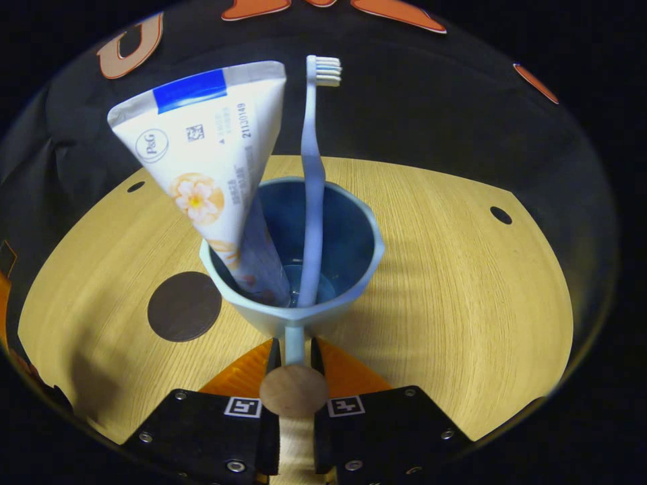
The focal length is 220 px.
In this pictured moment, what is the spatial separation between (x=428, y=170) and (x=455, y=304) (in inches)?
11.62

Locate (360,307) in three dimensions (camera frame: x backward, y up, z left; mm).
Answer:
(-164, -58, -31)

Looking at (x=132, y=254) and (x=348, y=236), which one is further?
(x=132, y=254)

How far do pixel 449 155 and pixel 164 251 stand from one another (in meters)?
0.50

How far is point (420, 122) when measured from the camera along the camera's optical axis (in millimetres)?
296

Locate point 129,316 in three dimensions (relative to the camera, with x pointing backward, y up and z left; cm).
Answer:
(-13.5, -8.3, 18.6)

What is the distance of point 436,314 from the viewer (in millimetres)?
156

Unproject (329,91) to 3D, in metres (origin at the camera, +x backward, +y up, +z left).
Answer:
(-0.275, 0.282, -0.023)

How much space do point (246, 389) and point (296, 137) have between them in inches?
16.37

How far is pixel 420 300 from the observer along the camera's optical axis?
0.544 feet

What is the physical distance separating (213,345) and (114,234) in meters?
0.27

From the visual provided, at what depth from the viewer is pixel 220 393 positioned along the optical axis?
0.06 metres

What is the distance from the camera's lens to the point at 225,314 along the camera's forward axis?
152 millimetres

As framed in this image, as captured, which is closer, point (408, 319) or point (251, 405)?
point (251, 405)

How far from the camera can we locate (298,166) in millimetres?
361

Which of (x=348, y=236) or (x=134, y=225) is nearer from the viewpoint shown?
(x=348, y=236)

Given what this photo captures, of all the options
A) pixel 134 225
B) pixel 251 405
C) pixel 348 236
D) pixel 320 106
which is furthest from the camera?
pixel 320 106

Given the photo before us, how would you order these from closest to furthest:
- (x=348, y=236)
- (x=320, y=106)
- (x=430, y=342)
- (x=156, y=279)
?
(x=348, y=236), (x=430, y=342), (x=156, y=279), (x=320, y=106)

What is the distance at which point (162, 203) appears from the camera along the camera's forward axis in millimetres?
263

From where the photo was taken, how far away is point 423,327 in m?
0.15

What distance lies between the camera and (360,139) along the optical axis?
1.158 feet

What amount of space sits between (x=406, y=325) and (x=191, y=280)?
0.19 m

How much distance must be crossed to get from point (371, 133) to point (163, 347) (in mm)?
446
